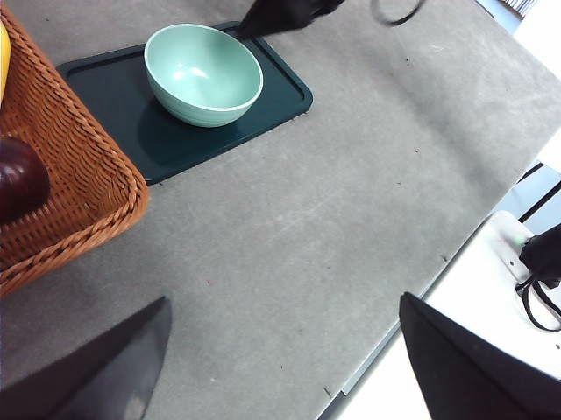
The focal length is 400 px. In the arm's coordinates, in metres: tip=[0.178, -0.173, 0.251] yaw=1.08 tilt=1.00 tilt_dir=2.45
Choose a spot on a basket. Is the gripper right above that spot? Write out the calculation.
Basket: at (98, 199)
Spot straight below the gripper: (200, 417)
Error right in the image ≈ -0.109 m
Error up in the image ≈ 0.159 m
Image right, in the arm's axes = (cos(yaw), sin(yaw)) = (cos(1.08), sin(1.08)) = (0.471, 0.882)
Image up, in the arm's axes = (-sin(yaw), cos(yaw)) = (-0.882, 0.471)
Move = error right × image right + error up × image up = -0.109 × (0.471, 0.882) + 0.159 × (-0.882, 0.471) = (-0.192, -0.021) m
Goal = tip + move = (0.178, -0.173) + (-0.192, -0.021) = (-0.014, -0.194) m
Distance to move = √((-0.192)² + (-0.021)²) = 0.193 m
Lined up (within 0.02 m)? 0.193 ≥ 0.02, so no
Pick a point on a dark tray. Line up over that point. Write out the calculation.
Dark tray: at (164, 146)
Spot straight below the gripper: (200, 417)
Error right in the image ≈ -0.069 m
Error up in the image ≈ 0.246 m
Image right, in the arm's axes = (cos(yaw), sin(yaw)) = (cos(1.08), sin(1.08)) = (0.471, 0.882)
Image up, in the arm's axes = (-sin(yaw), cos(yaw)) = (-0.882, 0.471)
Move = error right × image right + error up × image up = -0.069 × (0.471, 0.882) + 0.246 × (-0.882, 0.471) = (-0.249, 0.055) m
Goal = tip + move = (0.178, -0.173) + (-0.249, 0.055) = (-0.071, -0.118) m
Distance to move = √((-0.249)² + 0.055²) = 0.255 m
Already lined up (within 0.02 m)? 0.255 ≥ 0.02, so no
